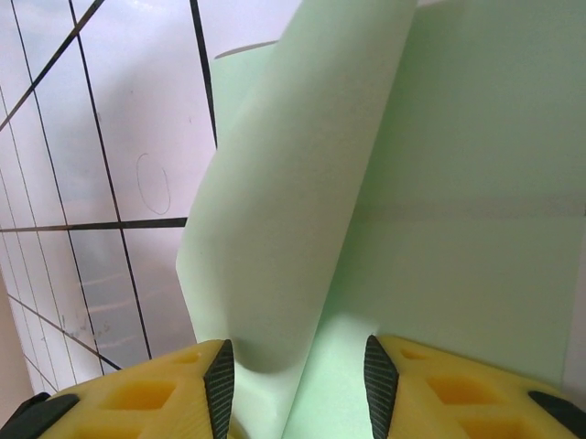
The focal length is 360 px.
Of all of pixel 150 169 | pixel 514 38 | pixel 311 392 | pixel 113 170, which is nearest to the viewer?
pixel 514 38

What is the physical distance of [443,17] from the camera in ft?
0.22

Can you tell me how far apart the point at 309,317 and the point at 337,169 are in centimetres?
4.2

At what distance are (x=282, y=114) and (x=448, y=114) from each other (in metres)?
0.04

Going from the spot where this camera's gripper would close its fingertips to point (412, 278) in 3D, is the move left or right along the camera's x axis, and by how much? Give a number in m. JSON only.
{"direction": "right", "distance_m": 0.025}

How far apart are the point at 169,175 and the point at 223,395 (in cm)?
9.1

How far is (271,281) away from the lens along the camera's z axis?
0.10 metres

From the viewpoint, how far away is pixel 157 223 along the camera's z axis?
162mm

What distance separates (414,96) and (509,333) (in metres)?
0.05

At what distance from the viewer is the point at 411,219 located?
8.0cm

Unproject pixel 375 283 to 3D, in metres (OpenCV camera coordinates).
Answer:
(0.021, 0.015, 0.089)

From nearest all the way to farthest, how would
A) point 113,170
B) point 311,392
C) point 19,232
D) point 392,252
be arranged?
point 392,252
point 311,392
point 113,170
point 19,232

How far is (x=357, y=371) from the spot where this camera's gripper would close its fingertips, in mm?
18

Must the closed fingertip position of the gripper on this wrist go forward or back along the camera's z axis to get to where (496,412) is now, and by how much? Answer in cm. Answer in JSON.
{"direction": "back", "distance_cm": 3.5}

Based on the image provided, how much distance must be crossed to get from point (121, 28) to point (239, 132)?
100mm

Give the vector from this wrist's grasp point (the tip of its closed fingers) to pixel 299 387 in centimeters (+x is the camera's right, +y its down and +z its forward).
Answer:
(0.0, 1.9, 2.5)

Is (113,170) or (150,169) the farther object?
(113,170)

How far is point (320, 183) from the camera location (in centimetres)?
8.3

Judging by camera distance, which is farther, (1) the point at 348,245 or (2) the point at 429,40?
(1) the point at 348,245

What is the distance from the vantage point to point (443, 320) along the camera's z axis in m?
0.08

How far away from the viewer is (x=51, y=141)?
246 mm

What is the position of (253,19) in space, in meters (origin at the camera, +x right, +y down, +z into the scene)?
(-0.011, -0.056, 0.099)

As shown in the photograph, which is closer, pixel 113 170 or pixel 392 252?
pixel 392 252

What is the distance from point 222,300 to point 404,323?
0.05 meters

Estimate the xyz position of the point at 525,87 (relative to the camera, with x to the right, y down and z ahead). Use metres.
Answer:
(0.039, -0.023, 0.061)

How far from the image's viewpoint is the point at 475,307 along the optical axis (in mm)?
74

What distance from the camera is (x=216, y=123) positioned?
0.390 ft
